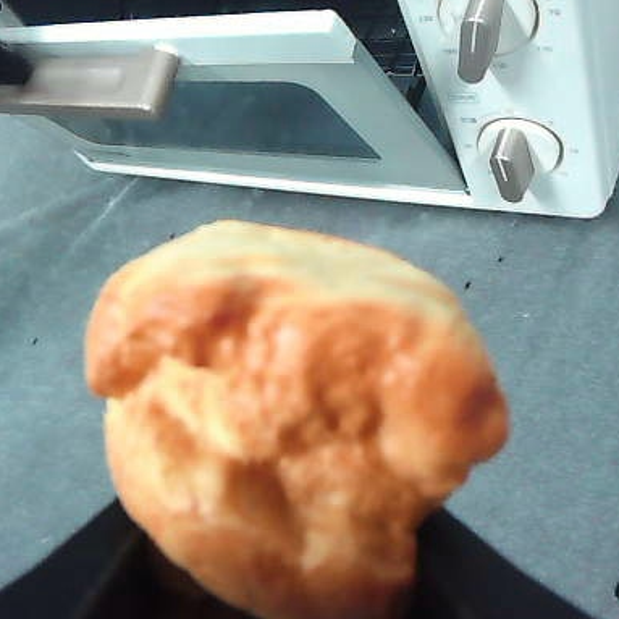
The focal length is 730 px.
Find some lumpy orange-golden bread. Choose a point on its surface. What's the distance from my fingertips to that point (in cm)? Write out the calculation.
Where the fingertips would meet: pixel (274, 483), depth ≈ 12.3 cm
Lumpy orange-golden bread: pixel (296, 382), depth ≈ 7.8 cm
Ahead = object depth − fingertip depth = 7.8 − 12.3 = -4.5 cm
Right of the fingertips ≈ 0.2 cm
Down from the fingertips ≈ -2.2 cm
Straight-line distance = √(ahead² + right² + down²) = √((-4.5)² + 0.2² + (-2.2)²) = 5.0 cm
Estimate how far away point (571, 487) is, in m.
0.32
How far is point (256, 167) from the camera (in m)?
0.46
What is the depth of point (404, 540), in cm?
8.4
